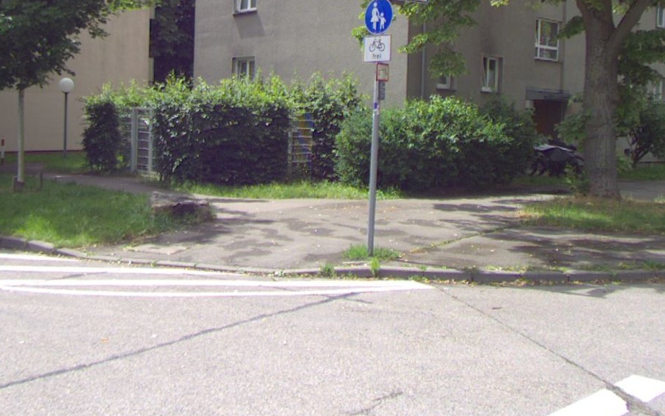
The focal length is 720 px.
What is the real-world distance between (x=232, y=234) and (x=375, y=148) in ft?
21.1

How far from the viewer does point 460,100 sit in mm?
16598

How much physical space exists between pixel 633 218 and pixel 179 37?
32.5m

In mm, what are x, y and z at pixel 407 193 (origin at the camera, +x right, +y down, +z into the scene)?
(1498, -302, 15373)

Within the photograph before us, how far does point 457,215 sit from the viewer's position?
1200cm

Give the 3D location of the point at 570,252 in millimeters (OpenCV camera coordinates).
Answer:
(2690, 466, 8925)

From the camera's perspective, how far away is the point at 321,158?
18631mm

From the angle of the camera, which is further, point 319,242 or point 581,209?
point 581,209

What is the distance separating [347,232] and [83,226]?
11.9ft

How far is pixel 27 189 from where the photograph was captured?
12.9 m

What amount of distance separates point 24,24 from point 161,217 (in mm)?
4343

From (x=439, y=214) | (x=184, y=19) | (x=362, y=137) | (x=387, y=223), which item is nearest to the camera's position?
(x=387, y=223)

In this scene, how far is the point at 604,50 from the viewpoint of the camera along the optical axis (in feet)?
44.5

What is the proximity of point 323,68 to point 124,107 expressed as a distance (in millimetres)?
5755

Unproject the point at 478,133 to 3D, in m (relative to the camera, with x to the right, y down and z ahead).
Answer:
(3.12, -1.59, 16.18)

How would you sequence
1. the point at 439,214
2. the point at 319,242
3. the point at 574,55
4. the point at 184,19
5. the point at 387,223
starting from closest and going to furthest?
the point at 319,242 → the point at 387,223 → the point at 439,214 → the point at 574,55 → the point at 184,19

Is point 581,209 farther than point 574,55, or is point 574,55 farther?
point 574,55

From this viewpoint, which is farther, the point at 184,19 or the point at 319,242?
the point at 184,19

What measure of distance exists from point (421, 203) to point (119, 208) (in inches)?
220

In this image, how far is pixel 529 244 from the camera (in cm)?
938

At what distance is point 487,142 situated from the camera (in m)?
16.5

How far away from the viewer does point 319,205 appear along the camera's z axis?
12697 mm

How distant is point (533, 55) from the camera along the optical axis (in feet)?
73.1
